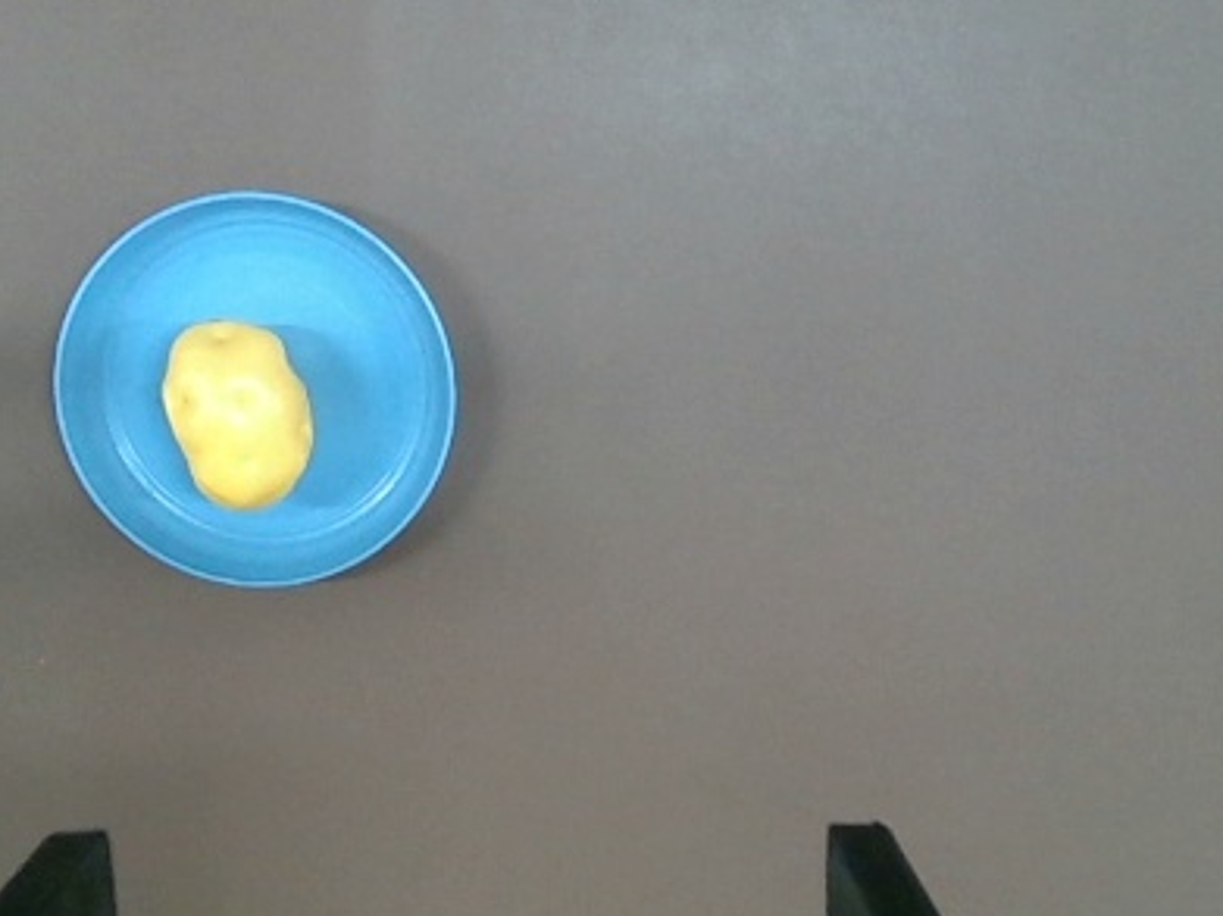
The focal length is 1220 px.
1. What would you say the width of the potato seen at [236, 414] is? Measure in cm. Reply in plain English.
The real width of the potato seen at [236, 414] is roughly 6.3 centimeters.
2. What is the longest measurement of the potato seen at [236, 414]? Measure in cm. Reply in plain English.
The estimated length of the potato seen at [236, 414] is 9.0 centimeters.
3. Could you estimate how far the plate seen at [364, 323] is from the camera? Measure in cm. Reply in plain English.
From the viewpoint of this photo, the plate seen at [364, 323] is 60.5 centimeters away.
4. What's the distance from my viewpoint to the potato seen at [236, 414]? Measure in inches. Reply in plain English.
The potato seen at [236, 414] appears at a camera distance of 22.1 inches.
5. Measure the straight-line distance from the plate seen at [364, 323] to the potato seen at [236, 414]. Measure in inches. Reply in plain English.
The distance of the plate seen at [364, 323] from the potato seen at [236, 414] is about 3.2 inches.
